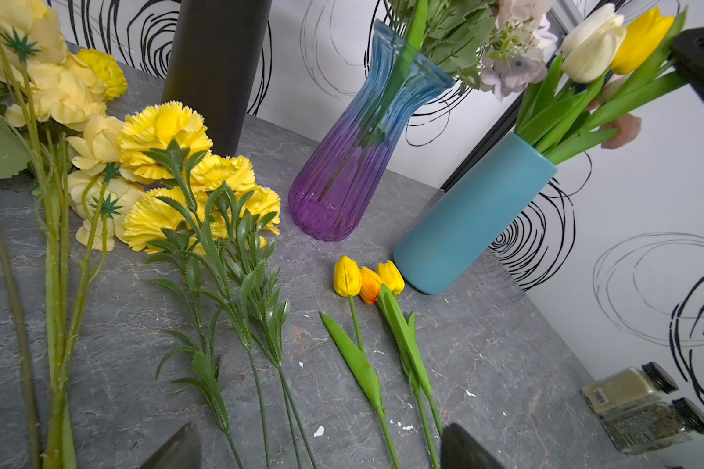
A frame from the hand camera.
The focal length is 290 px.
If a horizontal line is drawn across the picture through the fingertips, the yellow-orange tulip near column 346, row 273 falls above it.
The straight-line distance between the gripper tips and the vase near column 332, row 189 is 12 in.
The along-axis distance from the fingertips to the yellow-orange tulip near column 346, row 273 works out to 9 in.
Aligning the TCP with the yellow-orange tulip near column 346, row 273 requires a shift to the right.
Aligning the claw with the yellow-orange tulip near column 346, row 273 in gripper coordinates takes 1 in to the right and 3 in down.
